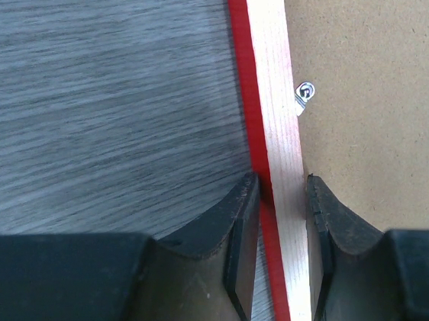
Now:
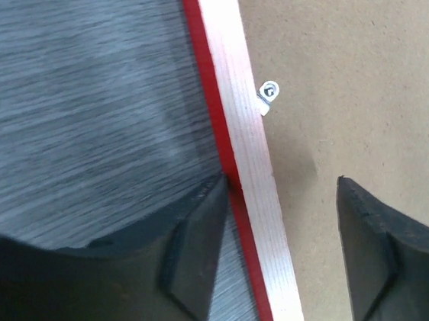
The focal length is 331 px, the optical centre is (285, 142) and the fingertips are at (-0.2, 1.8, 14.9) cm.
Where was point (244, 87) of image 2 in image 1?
[282, 86]
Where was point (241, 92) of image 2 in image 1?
[279, 91]
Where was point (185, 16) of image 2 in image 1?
[230, 9]
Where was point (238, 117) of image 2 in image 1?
[274, 116]
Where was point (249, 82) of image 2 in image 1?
[287, 81]
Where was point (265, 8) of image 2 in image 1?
[308, 8]
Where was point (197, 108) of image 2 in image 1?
[234, 101]
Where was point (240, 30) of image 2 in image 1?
[284, 29]
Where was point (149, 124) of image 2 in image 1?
[186, 113]
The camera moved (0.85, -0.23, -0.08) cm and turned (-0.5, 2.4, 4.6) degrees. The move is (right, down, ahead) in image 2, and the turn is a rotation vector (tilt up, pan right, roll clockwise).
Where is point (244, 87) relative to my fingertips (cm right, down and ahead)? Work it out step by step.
In image 1: (282, 86)
Lens distortion: small
With the camera's turn undone = (282, 86) rotated by (0.5, -2.4, -4.6) degrees = (264, 84)
Shift in x = 264 - 244 = 20 px
Pixels from centre = 264 - 285 = -21 px
Depth = (focal length × move right - pixels from centre × move ahead) / shift = (331 × 0.85 - (-21) × (-0.08)) / 20 = (281.35 - 1.68) / 20 = 279.67 / 20 = 14.0 cm
Right of the camera = (x - centre x) × depth / focal length = (244 - 285) × 14.0 / 331 = -1.7 cm
Down from the camera = (y - centre y) × depth / focal length = (87 - 142) × 14.0 / 331 = -2.3 cm
Offset = (right, down, depth) - fingertips = (-1.7, -2.3, 14.0) - (-0.2, 1.8, 14.9) = (-1.5, -4.1, -0.9) cm
Between the fingers? no
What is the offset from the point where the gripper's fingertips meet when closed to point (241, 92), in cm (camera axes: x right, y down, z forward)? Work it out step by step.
In image 1: (279, 91)
Lens distortion: small
With the camera's turn undone = (279, 91) rotated by (0.5, -2.4, -4.6) degrees = (261, 89)
Shift in x = 261 - 241 = 20 px
Pixels from centre = 261 - 285 = -24 px
Depth = (focal length × move right - pixels from centre × move ahead) / shift = (331 × 0.85 - (-24) × (-0.08)) / 20 = (281.35 - 1.92) / 20 = 279.43 / 20 = 14.0 cm
Right of the camera = (x - centre x) × depth / focal length = (241 - 285) × 14.0 / 331 = -1.9 cm
Down from the camera = (y - centre y) × depth / focal length = (92 - 142) × 14.0 / 331 = -2.1 cm
Offset = (right, down, depth) - fingertips = (-1.9, -2.1, 14.0) - (-0.2, 1.8, 14.9) = (-1.7, -3.9, -0.9) cm
Between the fingers? no
